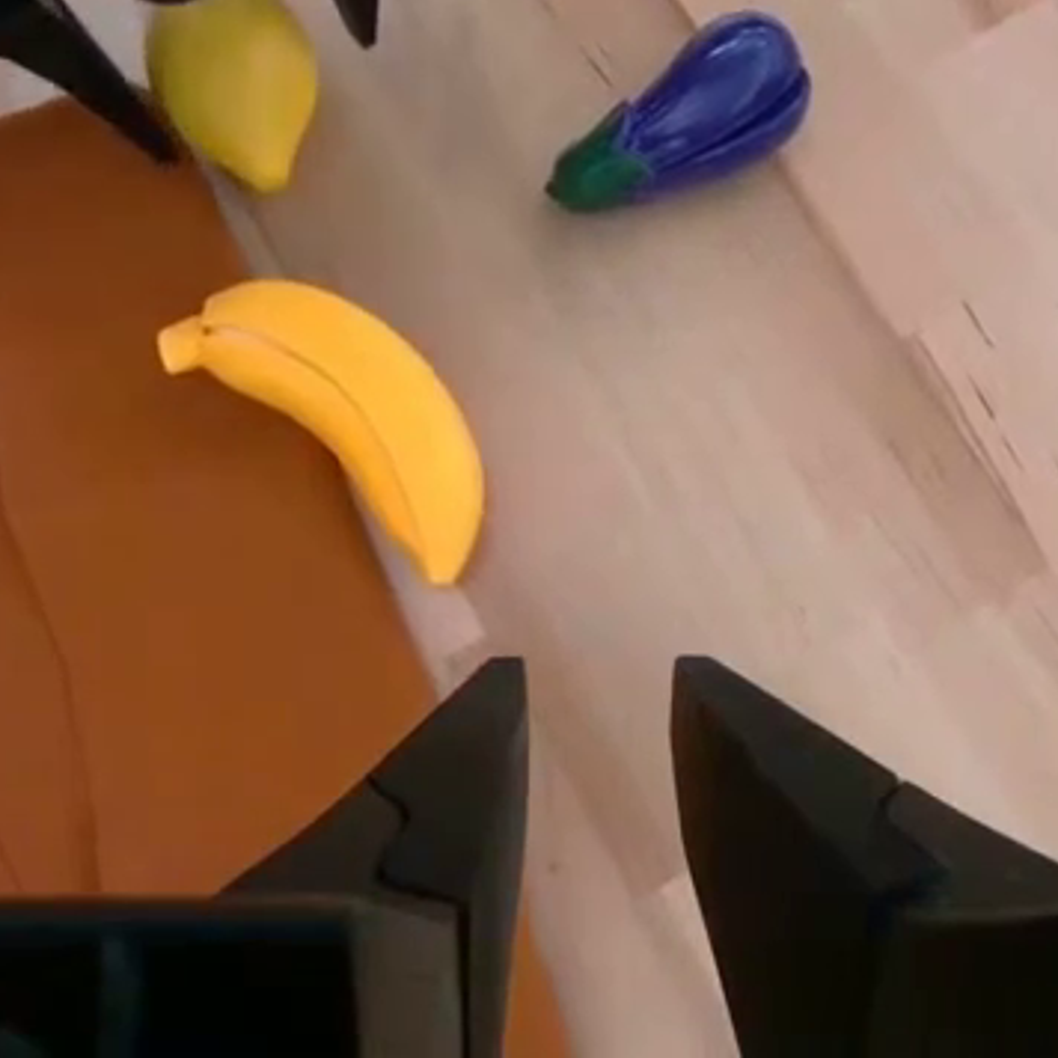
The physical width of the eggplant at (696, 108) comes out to 3.2 cm.
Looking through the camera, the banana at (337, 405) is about 24.3 cm away.
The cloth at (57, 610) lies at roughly 25.9 cm from the camera.
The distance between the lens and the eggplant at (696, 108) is 24.9 cm.
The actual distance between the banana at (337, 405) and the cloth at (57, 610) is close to 9.7 cm.
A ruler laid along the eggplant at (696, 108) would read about 6.6 cm.
